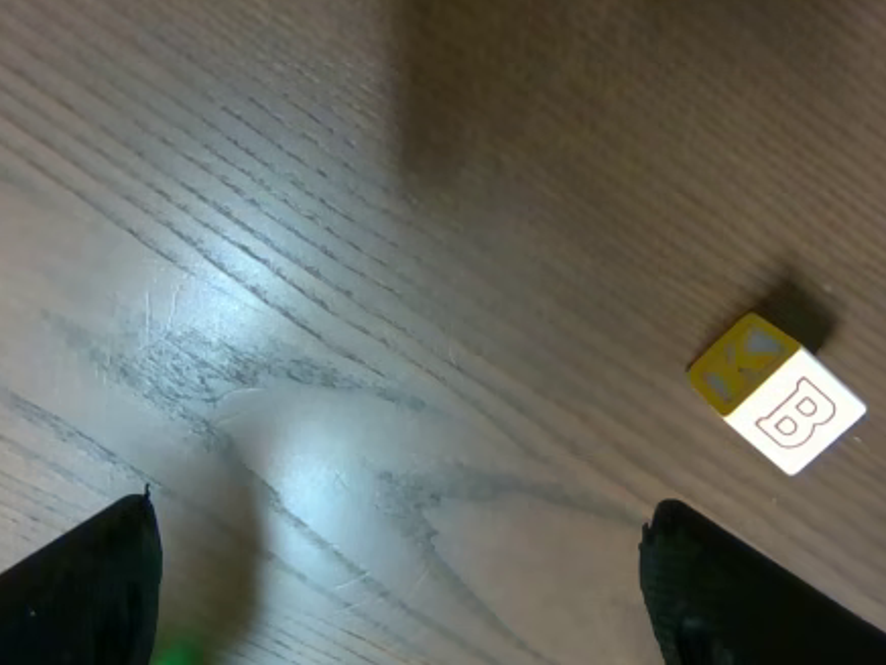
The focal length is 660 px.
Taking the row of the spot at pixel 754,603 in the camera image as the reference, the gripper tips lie above it.
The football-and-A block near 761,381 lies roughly 5 in from the fingertips.
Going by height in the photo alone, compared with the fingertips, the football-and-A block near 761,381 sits higher.
